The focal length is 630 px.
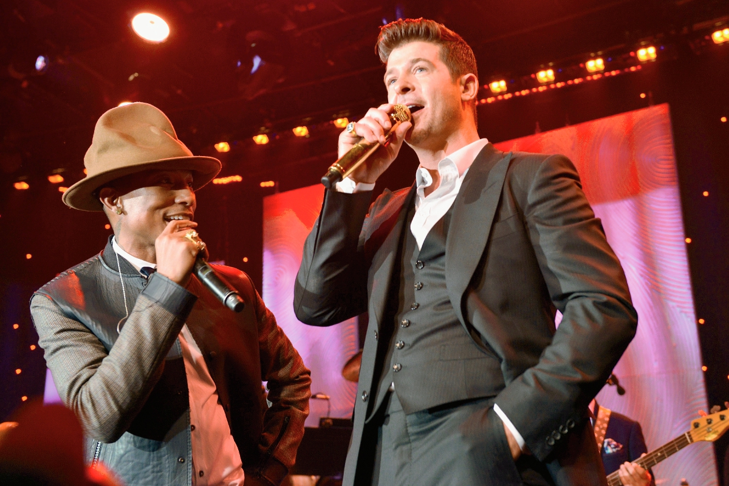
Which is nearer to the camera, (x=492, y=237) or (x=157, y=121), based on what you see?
(x=492, y=237)

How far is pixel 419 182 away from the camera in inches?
70.7

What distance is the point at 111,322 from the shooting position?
182 centimetres

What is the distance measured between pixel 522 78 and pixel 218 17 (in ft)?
9.22

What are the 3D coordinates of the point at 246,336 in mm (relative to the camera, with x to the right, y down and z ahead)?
(-388, 308, 2055)

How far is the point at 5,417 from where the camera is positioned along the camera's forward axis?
6.15 metres

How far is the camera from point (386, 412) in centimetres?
150

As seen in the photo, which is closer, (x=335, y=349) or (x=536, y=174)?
(x=536, y=174)

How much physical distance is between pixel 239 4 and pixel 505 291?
4.51 metres

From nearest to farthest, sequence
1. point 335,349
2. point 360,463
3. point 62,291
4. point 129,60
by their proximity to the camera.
point 360,463 → point 62,291 → point 129,60 → point 335,349

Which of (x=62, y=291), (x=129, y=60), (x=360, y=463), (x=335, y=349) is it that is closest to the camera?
(x=360, y=463)

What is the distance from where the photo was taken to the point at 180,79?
241 inches

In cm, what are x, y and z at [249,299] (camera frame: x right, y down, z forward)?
(-39, 19, 216)

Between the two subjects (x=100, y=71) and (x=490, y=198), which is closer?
(x=490, y=198)

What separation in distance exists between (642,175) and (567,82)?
117 centimetres

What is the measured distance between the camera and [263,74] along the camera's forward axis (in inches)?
225

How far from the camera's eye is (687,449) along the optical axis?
4.92m

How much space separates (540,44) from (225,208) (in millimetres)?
4079

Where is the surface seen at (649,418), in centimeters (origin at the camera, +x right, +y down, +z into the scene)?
(233, 144, 513)

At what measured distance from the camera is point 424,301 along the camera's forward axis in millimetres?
1524

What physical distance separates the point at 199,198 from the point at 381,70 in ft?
9.89

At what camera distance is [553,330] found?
145cm

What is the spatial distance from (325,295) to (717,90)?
5.07 meters
